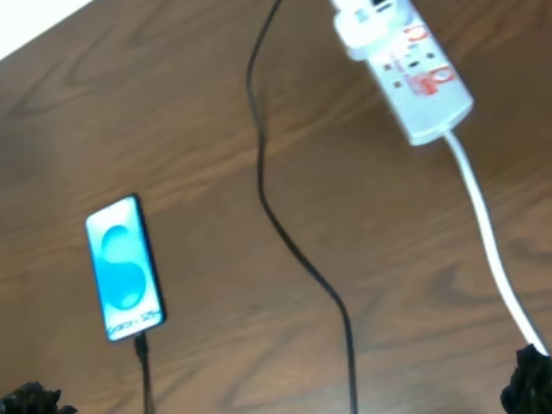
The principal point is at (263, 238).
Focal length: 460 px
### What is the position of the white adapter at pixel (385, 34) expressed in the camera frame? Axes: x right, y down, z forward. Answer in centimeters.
[11.6, -19.4, 43.2]

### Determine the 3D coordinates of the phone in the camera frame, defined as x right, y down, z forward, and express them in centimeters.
[-17.2, -1.5, 53.4]

